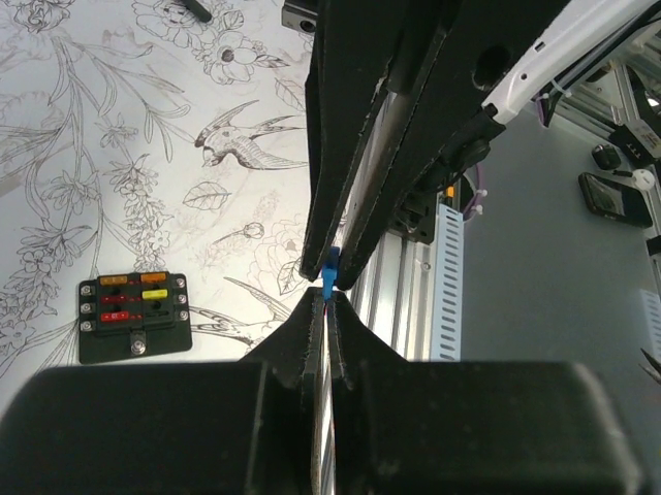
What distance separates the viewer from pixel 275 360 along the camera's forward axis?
0.266ft

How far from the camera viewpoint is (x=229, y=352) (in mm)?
361

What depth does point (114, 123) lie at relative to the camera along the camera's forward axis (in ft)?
1.34

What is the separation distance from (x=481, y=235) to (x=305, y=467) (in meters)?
0.51

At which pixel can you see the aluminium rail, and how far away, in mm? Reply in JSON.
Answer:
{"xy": [413, 298], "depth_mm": 456}

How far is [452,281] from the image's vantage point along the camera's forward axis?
48.7 cm

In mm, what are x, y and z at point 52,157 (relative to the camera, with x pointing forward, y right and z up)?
(371, -259, 85)

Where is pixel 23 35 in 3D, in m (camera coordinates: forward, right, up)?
(0.410, -0.315, 0.219)

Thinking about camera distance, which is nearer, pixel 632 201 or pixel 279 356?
pixel 279 356

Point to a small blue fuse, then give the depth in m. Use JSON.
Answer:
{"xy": [326, 281], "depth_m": 0.132}

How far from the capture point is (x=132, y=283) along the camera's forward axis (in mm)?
336

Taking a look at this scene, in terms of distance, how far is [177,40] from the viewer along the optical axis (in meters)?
0.48

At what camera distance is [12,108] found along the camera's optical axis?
0.38 metres

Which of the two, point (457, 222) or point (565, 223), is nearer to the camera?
point (457, 222)

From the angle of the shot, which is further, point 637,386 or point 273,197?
point 637,386

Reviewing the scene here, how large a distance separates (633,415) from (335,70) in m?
0.63

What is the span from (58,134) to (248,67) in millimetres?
235

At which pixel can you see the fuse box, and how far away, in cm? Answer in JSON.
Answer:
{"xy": [134, 317], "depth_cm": 32.5}

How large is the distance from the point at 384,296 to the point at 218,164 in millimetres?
231

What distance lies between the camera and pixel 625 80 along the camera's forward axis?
2.914 feet
